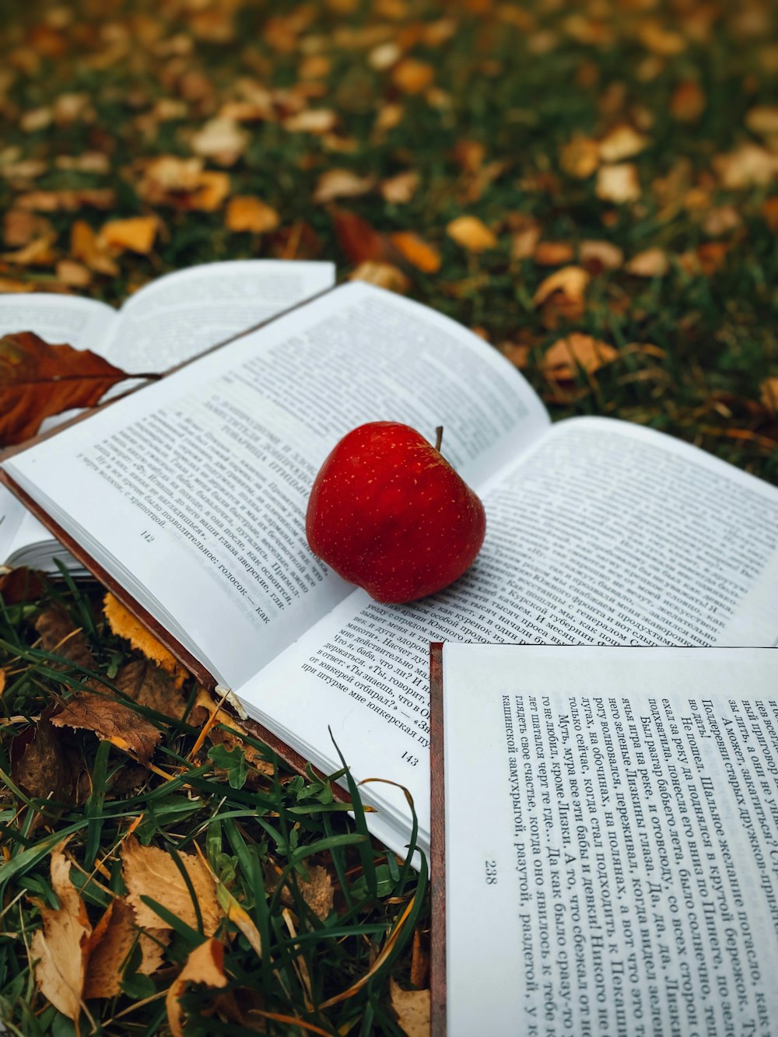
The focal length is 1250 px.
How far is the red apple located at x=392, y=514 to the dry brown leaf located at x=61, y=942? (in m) 0.199 meters
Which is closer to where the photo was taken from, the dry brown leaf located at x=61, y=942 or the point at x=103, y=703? the dry brown leaf located at x=61, y=942
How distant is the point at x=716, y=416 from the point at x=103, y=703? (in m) 0.364 meters
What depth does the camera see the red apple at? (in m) 0.499 meters
